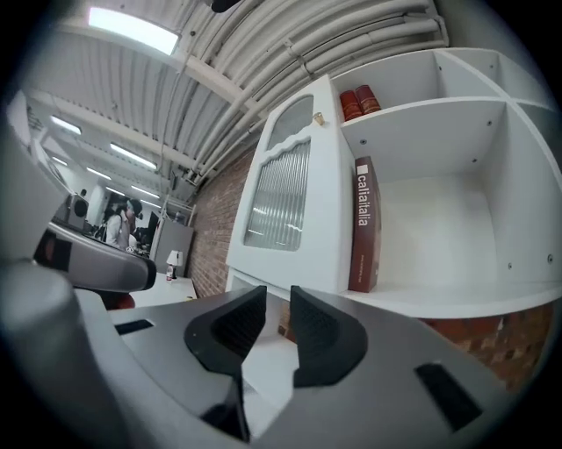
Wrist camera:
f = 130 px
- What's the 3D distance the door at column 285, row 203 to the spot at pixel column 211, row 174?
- about 2712 mm
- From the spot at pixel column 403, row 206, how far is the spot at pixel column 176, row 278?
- about 2194 mm
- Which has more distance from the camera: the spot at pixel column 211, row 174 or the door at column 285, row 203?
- the spot at pixel column 211, row 174
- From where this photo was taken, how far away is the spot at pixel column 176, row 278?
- about 1403 mm
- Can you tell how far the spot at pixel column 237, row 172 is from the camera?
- about 1476 mm
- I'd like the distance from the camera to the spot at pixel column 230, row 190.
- about 1424 mm
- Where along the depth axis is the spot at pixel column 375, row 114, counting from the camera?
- about 176 mm
